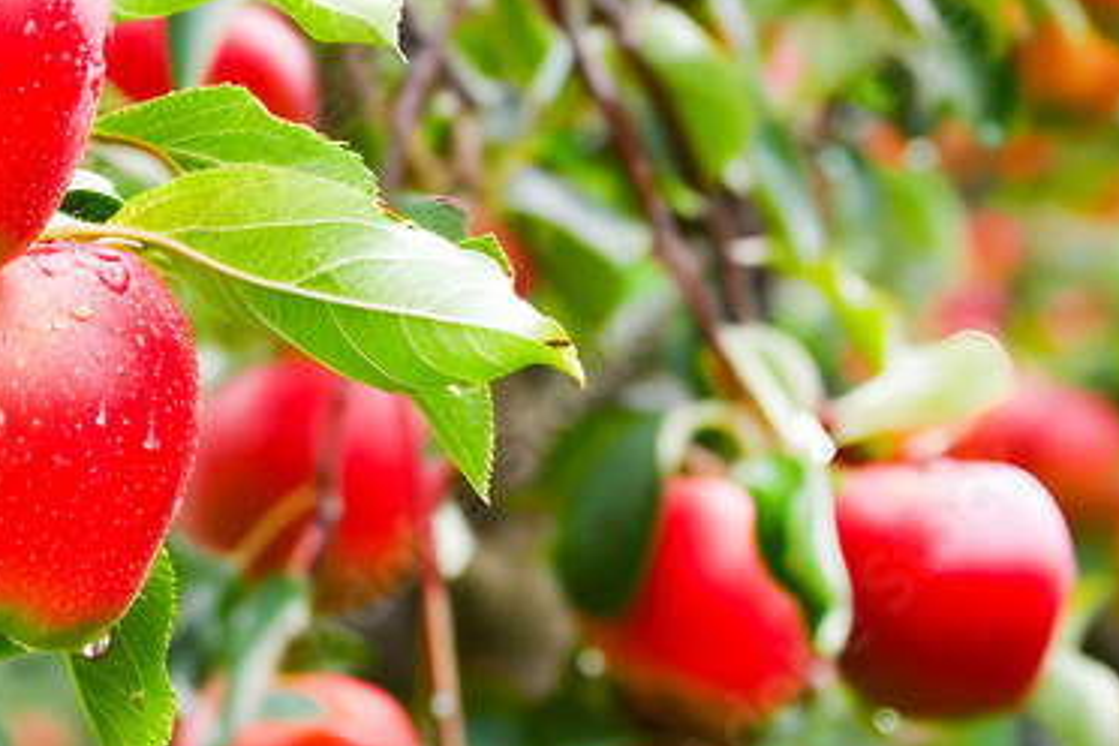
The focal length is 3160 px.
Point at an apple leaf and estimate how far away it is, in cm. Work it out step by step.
Pixel: (350, 281)
Edges: (139, 197), (579, 377)
Apparent size = sqrt((579 - 139)**2 + (377 - 197)**2) = 475 px
Actual size ~ 7.6 cm
Depth = focal length * actual size / apparent size = 3160 * 7.6 / 475 = 50.6 cm
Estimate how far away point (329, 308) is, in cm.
51.1
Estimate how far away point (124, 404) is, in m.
0.514
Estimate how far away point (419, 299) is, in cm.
50.4
